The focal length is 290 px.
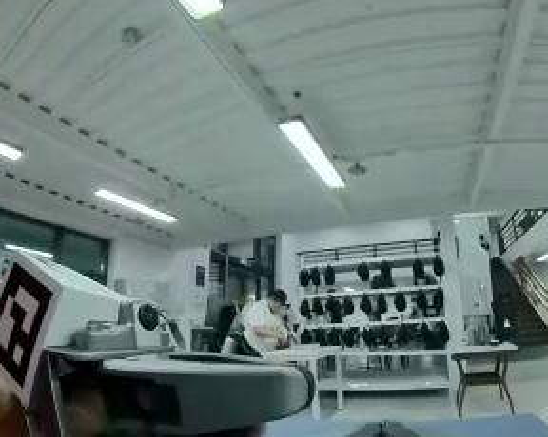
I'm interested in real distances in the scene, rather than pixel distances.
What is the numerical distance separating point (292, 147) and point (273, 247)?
7.116ft

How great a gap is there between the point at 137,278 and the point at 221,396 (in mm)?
5436

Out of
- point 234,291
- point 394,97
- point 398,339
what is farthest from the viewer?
point 234,291

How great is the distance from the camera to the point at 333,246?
4376 mm

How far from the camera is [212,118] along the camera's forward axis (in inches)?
113.97

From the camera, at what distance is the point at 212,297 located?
5.114 metres

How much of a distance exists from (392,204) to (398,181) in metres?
0.552

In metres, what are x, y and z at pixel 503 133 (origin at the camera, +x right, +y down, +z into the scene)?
(2.262, -1.032, 2.360)

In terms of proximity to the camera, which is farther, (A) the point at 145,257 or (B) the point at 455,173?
(A) the point at 145,257

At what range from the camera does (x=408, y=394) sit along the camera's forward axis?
111.11 inches

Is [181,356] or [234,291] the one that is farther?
[234,291]

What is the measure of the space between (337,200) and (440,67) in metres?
2.294

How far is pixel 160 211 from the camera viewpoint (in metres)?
4.250

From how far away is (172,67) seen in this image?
2340 mm

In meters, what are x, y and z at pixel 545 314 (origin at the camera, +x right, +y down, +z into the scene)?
(3.876, 1.283, 2.734)

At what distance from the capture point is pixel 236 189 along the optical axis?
13.676 feet

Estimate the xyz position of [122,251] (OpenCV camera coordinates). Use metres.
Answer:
(-2.510, 0.457, 4.860)

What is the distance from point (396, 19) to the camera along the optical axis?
1708mm

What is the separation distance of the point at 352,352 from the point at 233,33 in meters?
3.381

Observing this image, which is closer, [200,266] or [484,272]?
[484,272]

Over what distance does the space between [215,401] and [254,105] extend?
2.555 m

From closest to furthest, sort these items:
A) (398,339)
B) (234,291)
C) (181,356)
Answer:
(181,356), (398,339), (234,291)

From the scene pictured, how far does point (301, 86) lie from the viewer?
2447 millimetres
